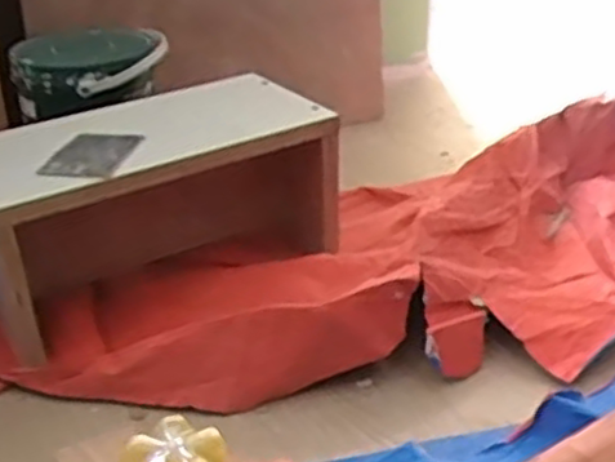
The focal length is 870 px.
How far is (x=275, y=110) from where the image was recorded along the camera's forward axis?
39.68 inches

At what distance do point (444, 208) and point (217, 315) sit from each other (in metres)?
0.27

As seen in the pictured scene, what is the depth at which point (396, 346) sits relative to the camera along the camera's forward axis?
2.615 feet

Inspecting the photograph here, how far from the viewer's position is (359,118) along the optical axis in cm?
144.9

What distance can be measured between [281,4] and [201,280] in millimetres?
530

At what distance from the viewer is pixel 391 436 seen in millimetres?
744

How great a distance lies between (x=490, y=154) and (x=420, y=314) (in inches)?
11.40

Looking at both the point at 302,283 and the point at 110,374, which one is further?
the point at 302,283

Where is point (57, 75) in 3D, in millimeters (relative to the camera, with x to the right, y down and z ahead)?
(-293, -182, 1024)

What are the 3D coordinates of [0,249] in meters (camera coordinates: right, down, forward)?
(-0.272, 0.016, 0.777)

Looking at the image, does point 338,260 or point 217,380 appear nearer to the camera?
point 217,380

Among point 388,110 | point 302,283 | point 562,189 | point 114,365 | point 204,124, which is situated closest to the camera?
point 114,365

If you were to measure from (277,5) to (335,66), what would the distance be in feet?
0.53

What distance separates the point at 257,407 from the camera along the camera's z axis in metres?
0.78

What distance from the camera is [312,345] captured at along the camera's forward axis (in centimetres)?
76.3

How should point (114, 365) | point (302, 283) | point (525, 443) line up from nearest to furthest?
point (525, 443) → point (114, 365) → point (302, 283)

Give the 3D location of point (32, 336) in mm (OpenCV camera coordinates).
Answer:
(-254, 97, 813)

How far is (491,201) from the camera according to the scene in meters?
0.96

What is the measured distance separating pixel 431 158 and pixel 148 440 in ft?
2.94

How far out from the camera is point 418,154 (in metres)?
1.25

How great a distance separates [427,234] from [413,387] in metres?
0.15

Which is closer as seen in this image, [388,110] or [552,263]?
[552,263]

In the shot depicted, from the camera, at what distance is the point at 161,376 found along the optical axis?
77.2 cm
